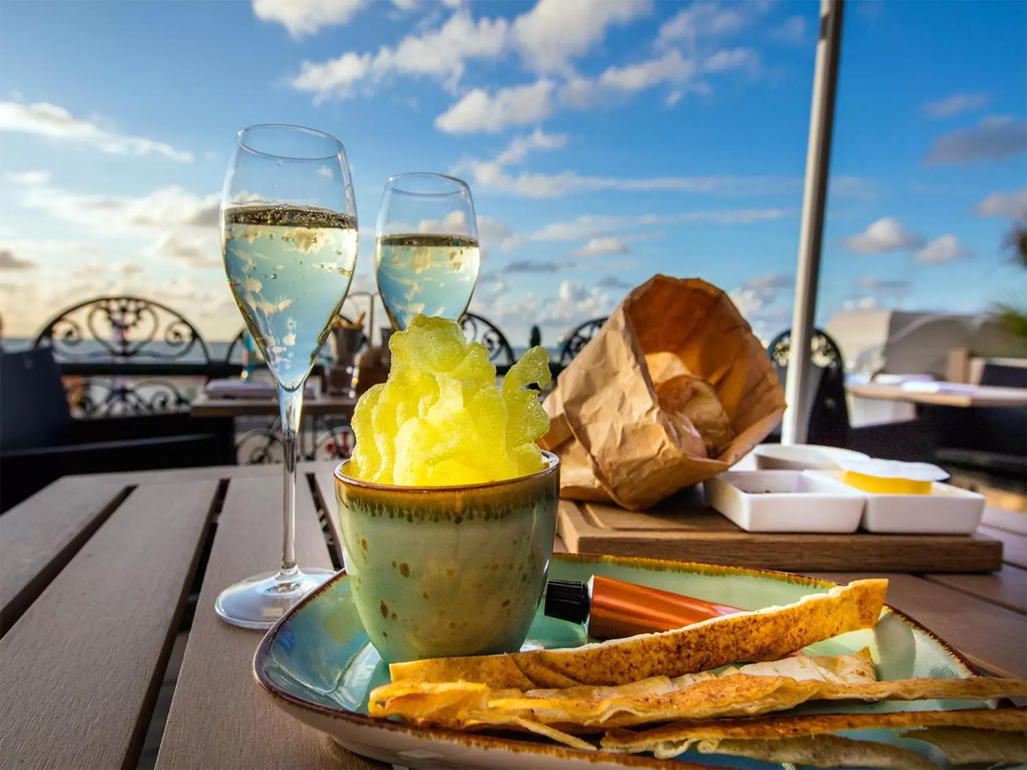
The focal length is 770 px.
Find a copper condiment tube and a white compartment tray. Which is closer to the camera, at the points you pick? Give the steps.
Copper condiment tube: pixel (644, 610), depth ≈ 27.6 cm
White compartment tray: pixel (917, 509), depth ≈ 42.4 cm
Comparison: 27.6 < 42.4
Closer to the camera: copper condiment tube
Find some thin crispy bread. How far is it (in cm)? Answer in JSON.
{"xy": [669, 646], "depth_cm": 24.6}
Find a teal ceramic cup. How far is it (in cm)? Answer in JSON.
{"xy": [448, 561], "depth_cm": 23.9}
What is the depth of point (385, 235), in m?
0.507
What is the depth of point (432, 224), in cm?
51.0
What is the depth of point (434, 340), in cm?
25.9
